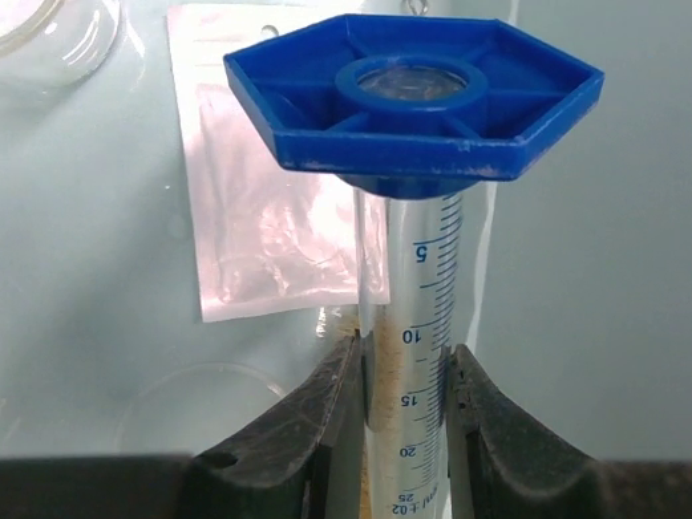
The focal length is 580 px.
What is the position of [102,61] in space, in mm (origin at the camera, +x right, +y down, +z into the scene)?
(-70, -58, 177)

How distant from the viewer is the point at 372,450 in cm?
13.2

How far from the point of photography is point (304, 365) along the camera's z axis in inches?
8.08

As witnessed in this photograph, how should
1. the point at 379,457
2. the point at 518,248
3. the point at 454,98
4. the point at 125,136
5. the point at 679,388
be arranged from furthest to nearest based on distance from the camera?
1. the point at 125,136
2. the point at 518,248
3. the point at 379,457
4. the point at 679,388
5. the point at 454,98

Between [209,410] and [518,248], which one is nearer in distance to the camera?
[518,248]

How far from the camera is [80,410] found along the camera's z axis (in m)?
0.194

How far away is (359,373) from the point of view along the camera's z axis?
0.125 m

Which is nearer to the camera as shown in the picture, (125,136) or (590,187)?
(590,187)

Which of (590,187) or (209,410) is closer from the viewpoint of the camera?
(590,187)

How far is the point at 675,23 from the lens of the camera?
0.358 feet

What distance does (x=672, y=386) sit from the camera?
106 mm

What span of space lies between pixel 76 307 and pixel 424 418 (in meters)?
0.121

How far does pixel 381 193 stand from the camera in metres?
0.091

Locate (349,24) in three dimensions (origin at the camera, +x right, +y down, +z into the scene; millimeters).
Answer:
(1, -42, 103)

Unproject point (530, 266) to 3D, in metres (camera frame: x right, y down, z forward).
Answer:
(0.052, 0.002, 0.156)

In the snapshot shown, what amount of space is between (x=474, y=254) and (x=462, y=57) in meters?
0.096

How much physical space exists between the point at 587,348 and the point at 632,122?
53 mm

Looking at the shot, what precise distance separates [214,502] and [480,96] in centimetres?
6.5

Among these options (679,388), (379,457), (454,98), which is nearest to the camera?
(454,98)

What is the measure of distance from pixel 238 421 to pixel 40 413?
6.1cm

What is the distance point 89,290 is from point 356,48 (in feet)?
0.417

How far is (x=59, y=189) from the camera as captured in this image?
18.1 centimetres

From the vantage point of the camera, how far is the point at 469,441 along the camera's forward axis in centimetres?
9.3
